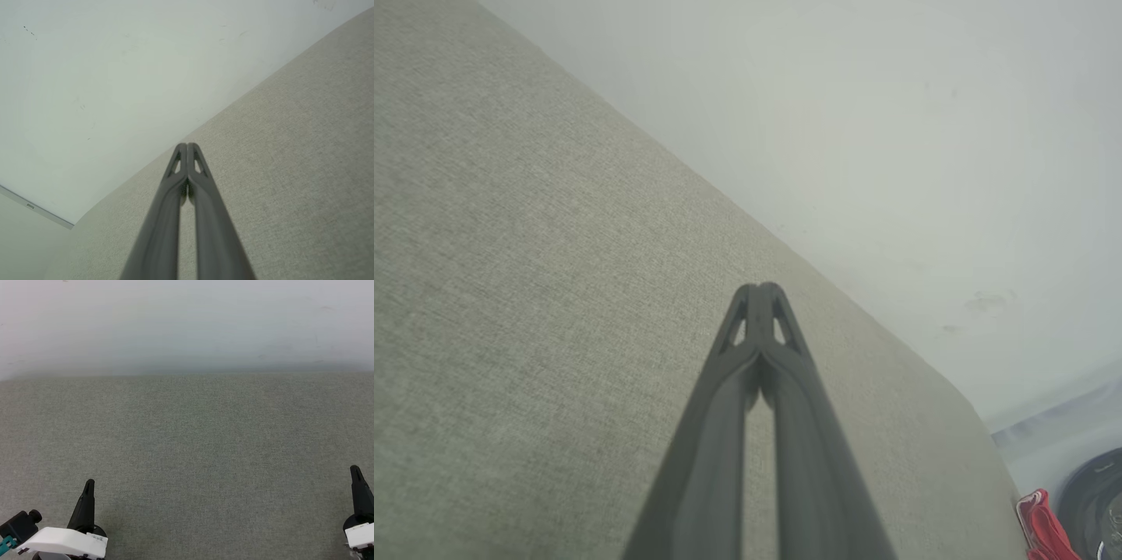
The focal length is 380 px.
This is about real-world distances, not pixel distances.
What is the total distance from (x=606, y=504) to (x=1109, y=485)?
1256 mm

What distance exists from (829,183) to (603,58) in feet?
1.268

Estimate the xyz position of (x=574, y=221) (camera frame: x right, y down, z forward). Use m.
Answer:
(-0.108, -0.037, 0.245)

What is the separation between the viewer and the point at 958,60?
0.513 metres

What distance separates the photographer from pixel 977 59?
20.10 inches

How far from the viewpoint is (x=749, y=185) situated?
25.65 inches

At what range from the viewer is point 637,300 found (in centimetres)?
24.2

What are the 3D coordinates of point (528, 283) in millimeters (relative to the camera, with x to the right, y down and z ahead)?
(-111, 2, 200)

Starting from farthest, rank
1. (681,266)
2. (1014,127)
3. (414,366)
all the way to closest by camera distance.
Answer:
(1014,127)
(681,266)
(414,366)

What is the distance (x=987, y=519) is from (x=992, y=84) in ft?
1.892

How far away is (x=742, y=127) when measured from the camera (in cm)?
59.1

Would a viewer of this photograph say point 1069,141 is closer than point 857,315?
No

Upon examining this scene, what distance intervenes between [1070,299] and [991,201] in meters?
0.356

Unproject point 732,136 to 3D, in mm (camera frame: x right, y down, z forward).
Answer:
(-23, -227, 600)

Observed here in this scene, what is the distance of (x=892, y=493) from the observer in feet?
0.999

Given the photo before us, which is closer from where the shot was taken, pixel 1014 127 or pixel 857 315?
pixel 857 315

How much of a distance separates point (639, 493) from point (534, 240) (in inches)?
5.62

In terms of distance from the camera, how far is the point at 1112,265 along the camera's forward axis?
2.363ft

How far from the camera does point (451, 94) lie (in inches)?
9.47

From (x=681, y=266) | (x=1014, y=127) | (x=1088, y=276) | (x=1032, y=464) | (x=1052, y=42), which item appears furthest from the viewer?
(x=1032, y=464)

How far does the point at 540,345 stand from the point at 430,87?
0.181m

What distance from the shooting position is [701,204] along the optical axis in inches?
15.07

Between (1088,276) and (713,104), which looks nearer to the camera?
(713,104)
